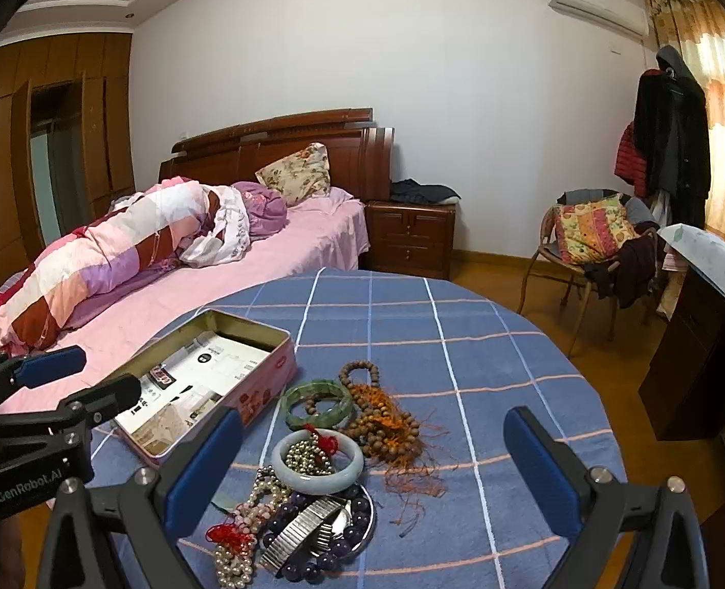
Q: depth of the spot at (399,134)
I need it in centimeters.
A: Roughly 191.2 centimeters.
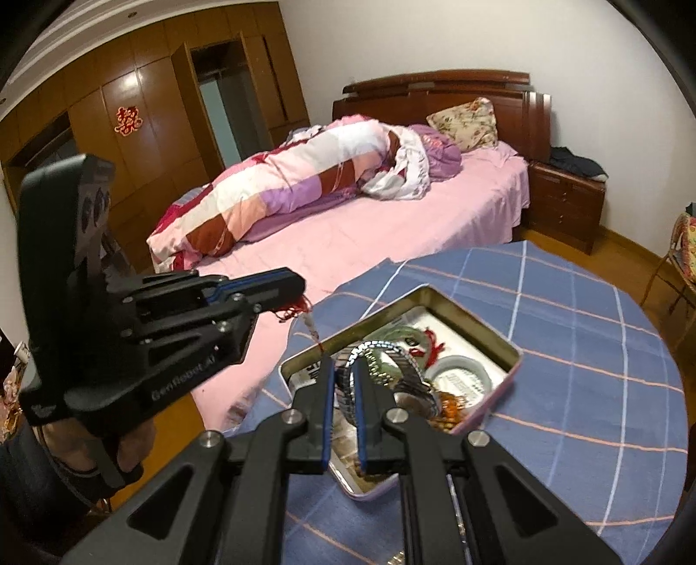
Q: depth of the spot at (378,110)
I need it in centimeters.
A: Roughly 187.2 centimeters.
